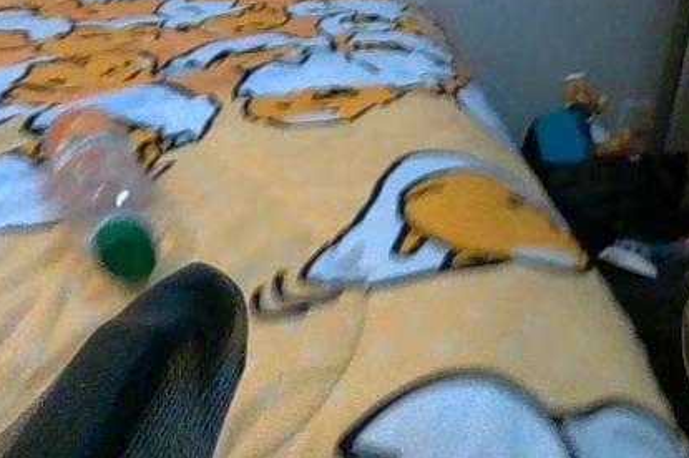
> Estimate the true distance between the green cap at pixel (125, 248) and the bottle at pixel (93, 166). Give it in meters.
It's about 0.086m.
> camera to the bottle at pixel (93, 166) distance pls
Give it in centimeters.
37.5cm.
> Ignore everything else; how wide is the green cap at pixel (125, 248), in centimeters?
I'd put it at 3.3cm.
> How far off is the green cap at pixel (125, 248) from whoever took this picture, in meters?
Maybe 0.316m.
